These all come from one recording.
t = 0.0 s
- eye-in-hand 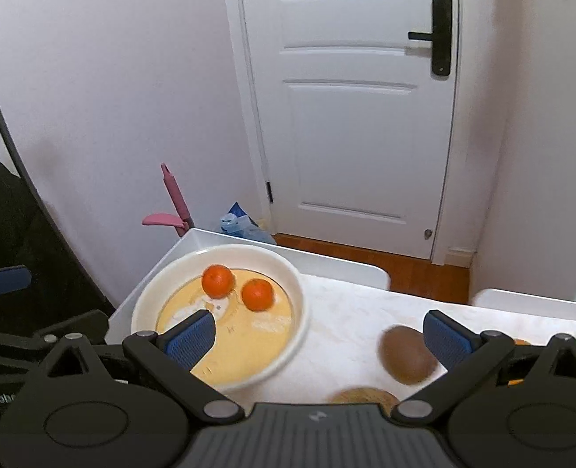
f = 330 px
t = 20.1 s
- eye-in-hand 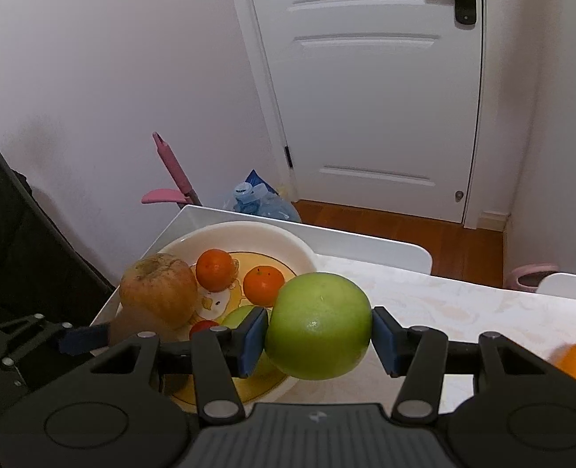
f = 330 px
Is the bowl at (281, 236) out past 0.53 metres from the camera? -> No
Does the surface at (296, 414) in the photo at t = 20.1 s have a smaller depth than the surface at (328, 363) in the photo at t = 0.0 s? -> Yes
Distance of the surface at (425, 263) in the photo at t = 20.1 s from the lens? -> 0.270 metres
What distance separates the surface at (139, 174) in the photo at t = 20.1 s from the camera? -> 0.831 metres
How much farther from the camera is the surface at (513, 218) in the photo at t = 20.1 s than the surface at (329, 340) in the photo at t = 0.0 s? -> 0.706 metres
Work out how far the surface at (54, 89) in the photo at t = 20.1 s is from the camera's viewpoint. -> 0.540 metres
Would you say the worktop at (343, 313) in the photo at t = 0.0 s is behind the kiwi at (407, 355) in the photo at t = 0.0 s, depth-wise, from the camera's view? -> Yes
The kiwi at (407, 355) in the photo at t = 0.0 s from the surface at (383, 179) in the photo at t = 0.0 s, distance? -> 1.069 metres
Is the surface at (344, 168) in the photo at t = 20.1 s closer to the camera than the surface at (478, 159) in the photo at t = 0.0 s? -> No
